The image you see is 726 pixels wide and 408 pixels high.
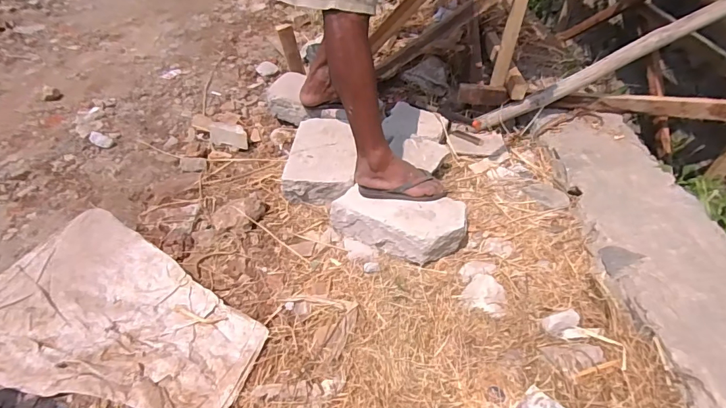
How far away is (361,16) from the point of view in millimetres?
919

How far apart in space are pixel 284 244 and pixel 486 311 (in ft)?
1.683

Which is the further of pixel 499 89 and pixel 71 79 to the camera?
pixel 71 79

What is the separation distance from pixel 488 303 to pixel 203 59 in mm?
1870

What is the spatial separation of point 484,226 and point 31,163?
4.865 feet

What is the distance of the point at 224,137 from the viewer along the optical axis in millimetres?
1445

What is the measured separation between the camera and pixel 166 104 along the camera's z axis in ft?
5.657

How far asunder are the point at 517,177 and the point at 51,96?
74.04 inches

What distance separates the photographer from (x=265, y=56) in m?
2.069

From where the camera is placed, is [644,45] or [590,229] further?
[644,45]

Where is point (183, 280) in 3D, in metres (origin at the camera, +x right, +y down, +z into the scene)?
(-0.413, 0.178, 0.954)

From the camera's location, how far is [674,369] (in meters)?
0.786

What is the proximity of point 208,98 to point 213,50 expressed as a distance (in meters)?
0.557

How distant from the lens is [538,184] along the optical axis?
129.1 centimetres

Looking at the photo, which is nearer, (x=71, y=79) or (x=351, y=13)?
(x=351, y=13)

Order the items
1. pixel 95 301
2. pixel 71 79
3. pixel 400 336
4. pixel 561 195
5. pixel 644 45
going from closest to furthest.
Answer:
pixel 400 336
pixel 95 301
pixel 561 195
pixel 644 45
pixel 71 79

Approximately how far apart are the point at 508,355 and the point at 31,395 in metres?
0.923

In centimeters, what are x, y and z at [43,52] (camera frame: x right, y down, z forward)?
(-165.7, -78.4, 214.1)

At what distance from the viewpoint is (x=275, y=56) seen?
206.2 cm

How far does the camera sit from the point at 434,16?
210.4 cm

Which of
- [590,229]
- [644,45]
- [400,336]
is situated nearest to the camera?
[400,336]

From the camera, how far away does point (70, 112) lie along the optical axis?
5.469 ft

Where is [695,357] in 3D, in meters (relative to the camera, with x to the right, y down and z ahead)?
(0.633, 0.293, 0.788)
